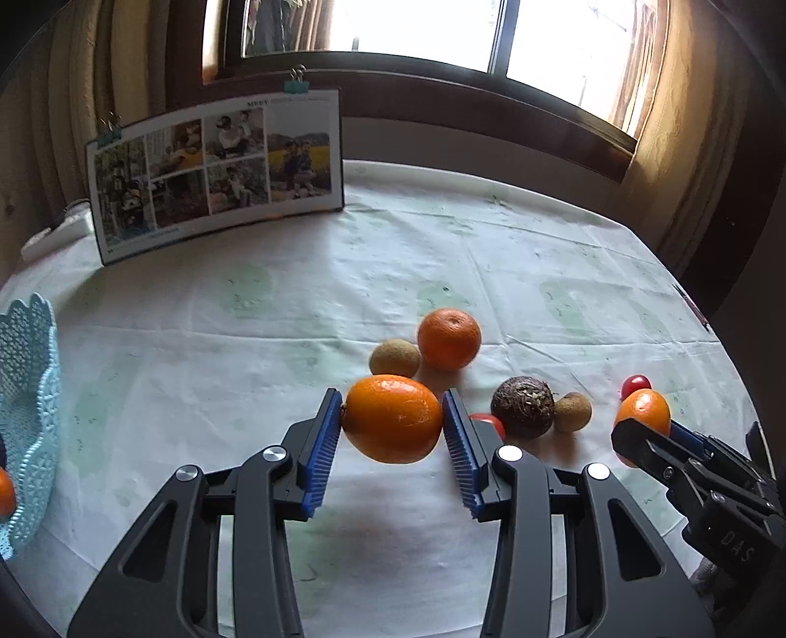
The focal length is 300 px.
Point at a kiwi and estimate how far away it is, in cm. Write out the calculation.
Pixel: (394, 358)
Edge pixels: (370, 355), (421, 360)
Apparent size = √((421 − 370)² + (360 − 355)²) = 51 px
Actual size ≈ 2.9 cm
Depth = focal length × actual size ÷ apparent size = 300 × 2.9 ÷ 51 = 17.1 cm
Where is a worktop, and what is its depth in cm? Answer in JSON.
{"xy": [246, 319], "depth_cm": 19.2}
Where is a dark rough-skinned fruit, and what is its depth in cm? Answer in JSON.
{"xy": [523, 408], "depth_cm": 14.8}
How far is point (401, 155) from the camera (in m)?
0.614
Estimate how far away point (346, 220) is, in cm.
30.0
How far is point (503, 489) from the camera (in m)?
0.065
